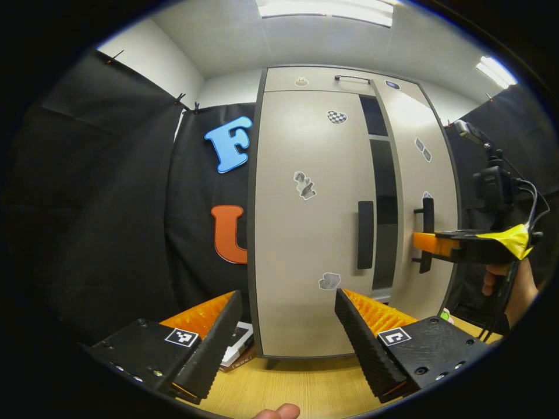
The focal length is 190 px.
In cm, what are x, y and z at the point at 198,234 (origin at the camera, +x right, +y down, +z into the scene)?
(-35.7, 12.1, 76.1)

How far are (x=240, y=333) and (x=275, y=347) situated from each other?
0.163 meters

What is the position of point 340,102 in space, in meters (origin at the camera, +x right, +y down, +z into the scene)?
(0.138, -0.288, 0.353)

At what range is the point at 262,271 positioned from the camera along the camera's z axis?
337 mm

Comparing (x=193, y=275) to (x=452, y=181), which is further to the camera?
(x=193, y=275)

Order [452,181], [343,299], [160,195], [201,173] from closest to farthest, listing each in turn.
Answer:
[343,299], [452,181], [160,195], [201,173]

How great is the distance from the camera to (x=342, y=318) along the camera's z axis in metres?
0.117

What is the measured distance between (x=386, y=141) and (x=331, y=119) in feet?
0.455

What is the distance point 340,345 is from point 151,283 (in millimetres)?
716

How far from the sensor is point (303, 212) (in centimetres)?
34.0

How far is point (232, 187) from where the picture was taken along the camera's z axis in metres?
0.792

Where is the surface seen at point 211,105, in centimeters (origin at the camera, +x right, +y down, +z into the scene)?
(-42.1, -70.1, 89.9)

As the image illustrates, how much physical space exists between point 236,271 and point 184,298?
338 mm

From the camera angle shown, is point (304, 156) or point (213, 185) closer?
point (304, 156)

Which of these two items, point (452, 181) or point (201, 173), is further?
point (201, 173)

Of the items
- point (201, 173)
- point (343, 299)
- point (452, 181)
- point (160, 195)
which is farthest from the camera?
point (201, 173)

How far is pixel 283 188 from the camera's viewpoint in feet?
1.131

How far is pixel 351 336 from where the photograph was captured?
0.289 ft

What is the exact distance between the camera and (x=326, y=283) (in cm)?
32.6

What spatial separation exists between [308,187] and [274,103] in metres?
0.239

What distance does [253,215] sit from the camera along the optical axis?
1.126 feet

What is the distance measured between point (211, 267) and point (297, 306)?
1.785 ft

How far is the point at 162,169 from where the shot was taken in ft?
2.296
